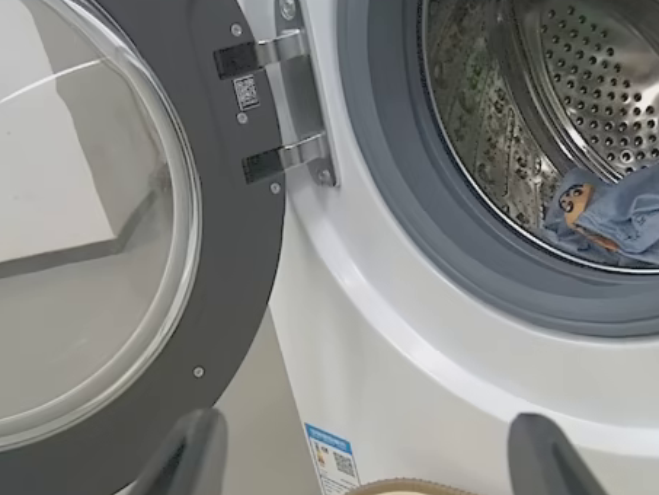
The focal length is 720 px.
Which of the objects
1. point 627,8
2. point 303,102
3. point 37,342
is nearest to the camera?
point 37,342

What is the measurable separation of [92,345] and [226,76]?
19.9cm

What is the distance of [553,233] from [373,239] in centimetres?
14.1

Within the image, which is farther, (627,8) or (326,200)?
(627,8)

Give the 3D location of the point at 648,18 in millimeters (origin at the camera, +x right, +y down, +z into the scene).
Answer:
(297, -213, 675)

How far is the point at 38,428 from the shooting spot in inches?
18.01

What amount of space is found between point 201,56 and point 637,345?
33.0 cm

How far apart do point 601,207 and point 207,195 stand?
0.921 ft

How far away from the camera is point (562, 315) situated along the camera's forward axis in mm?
461

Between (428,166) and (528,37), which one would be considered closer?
(428,166)

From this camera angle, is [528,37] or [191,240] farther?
[528,37]

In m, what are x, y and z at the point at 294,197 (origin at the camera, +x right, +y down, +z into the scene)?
(-0.027, -0.039, 0.571)

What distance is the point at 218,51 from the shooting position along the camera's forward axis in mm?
480

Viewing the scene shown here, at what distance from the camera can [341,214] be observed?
1.844 feet

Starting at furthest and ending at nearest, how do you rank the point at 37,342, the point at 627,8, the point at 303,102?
the point at 627,8, the point at 303,102, the point at 37,342

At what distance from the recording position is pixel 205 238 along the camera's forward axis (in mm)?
494

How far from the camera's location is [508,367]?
0.508 metres

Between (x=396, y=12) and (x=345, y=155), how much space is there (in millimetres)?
104

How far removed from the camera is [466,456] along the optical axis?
554mm

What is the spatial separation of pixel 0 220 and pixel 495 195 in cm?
35.4

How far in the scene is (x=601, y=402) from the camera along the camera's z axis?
46.3cm

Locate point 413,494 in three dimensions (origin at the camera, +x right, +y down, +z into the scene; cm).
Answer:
(7.1, 20.6, 57.7)

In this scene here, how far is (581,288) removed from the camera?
474mm
